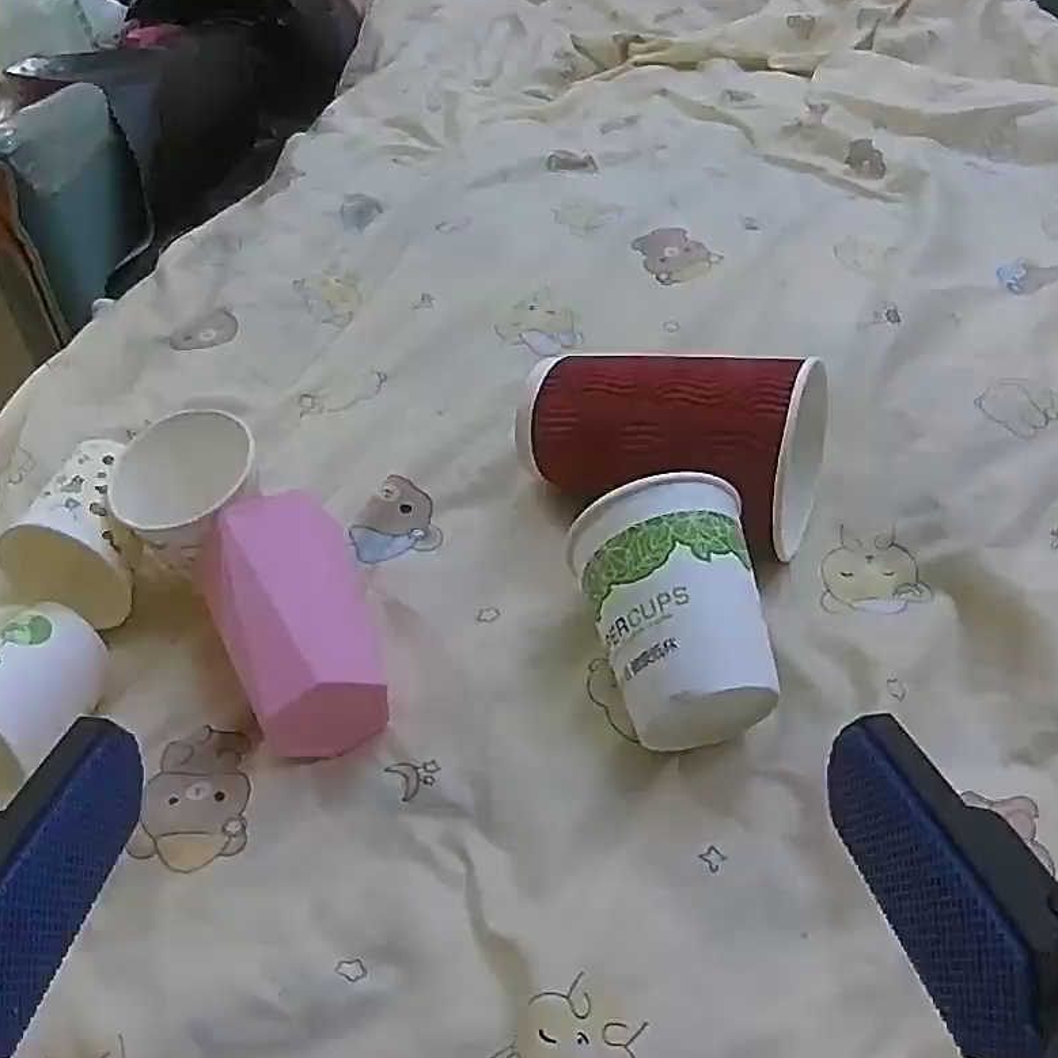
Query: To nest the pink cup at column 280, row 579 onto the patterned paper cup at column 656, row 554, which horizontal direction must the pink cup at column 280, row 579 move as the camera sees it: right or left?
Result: right
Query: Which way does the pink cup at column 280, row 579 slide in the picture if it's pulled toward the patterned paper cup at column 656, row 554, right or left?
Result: right
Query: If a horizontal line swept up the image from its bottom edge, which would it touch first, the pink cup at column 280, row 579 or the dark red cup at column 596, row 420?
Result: the pink cup
